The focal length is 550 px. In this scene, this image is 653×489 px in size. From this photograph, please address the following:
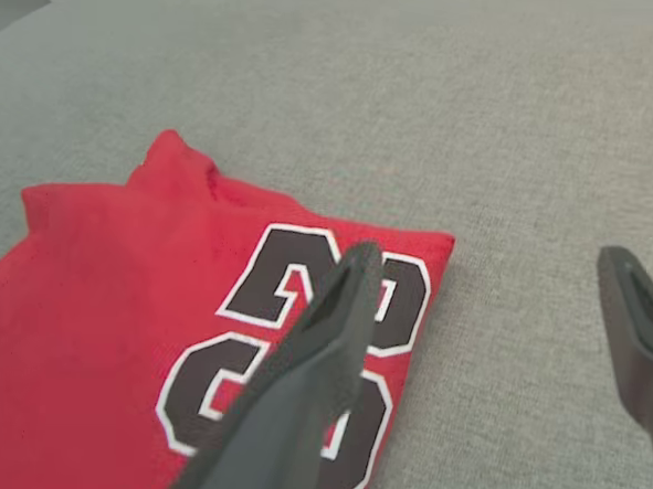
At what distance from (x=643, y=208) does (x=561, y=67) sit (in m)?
0.125

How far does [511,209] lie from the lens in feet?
0.812

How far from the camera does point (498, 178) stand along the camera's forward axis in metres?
0.262

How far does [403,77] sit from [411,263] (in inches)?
6.80

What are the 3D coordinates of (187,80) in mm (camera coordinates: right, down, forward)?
(-97, -119, 420)

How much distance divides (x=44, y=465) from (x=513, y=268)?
196 mm

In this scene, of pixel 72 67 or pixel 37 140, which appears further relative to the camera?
pixel 72 67

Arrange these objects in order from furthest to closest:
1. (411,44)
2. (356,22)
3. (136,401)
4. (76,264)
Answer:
(356,22) > (411,44) > (76,264) > (136,401)

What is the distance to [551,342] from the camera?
8.00 inches

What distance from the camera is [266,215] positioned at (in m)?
0.258

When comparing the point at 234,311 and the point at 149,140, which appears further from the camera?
the point at 149,140

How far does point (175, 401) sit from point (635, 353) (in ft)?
0.581

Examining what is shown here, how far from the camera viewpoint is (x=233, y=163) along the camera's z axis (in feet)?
1.098

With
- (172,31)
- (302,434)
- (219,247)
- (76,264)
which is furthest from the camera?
(172,31)

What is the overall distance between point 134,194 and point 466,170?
0.543ft

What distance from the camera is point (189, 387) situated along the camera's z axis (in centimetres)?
21.7

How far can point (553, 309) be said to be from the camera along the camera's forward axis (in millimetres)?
210

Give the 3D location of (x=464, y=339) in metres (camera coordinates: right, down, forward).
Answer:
(0.056, 0.039, 0.218)

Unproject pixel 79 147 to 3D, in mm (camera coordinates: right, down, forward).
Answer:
(-158, -65, 403)

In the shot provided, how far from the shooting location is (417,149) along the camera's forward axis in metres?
0.293

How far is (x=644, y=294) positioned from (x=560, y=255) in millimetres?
150

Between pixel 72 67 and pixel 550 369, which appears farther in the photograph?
pixel 72 67

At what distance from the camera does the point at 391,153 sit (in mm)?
298
